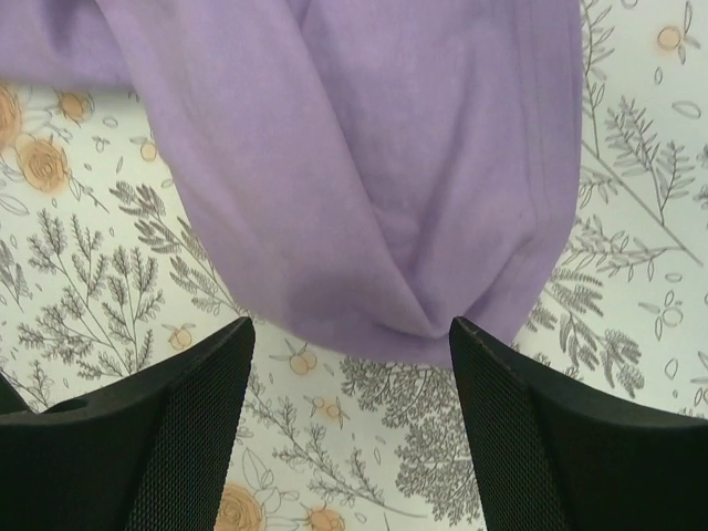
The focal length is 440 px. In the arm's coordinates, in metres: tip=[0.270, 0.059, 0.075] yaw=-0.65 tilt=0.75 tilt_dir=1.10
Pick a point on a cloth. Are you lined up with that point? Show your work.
Cloth: pixel (372, 157)
Where the gripper would land, going straight down: (365, 304)
Gap right in the picture: about -0.001 m
Gap up in the picture: about 0.063 m
Picture right, in the arm's axes = (cos(yaw), sin(yaw)) = (cos(-0.65), sin(-0.65)) = (0.796, -0.605)
Picture up, in the arm's axes = (-sin(yaw), cos(yaw)) = (0.605, 0.796)
Move = gap right * picture right + gap up * picture up = -0.001 * (0.796, -0.605) + 0.063 * (0.605, 0.796) = (0.037, 0.051) m
Goal = tip + move = (0.270, 0.059) + (0.037, 0.051) = (0.307, 0.110) m
Length of the move = sqrt(0.037^2 + 0.051^2) = 0.063 m
Lined up (within 0.02 m)? 0.063 >= 0.02, so no
